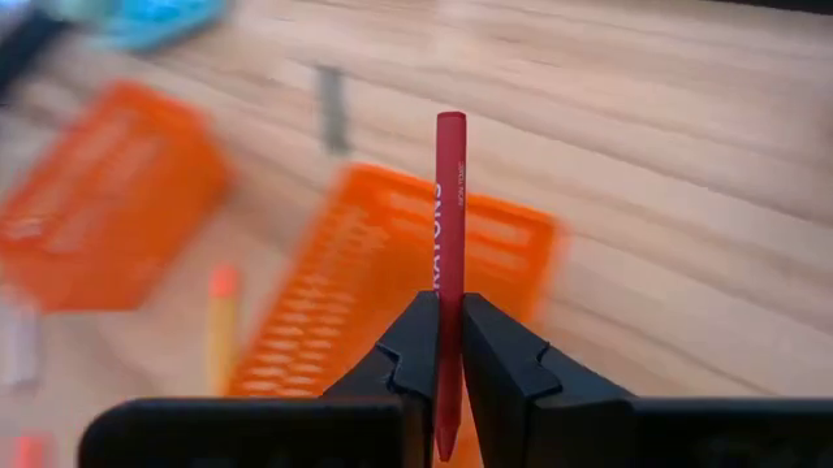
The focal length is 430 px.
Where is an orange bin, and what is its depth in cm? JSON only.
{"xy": [149, 206], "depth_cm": 26.3}
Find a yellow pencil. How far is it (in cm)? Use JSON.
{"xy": [221, 338], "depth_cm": 26.3}
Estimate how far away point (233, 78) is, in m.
0.37
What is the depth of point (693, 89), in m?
0.25
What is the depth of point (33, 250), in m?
0.30
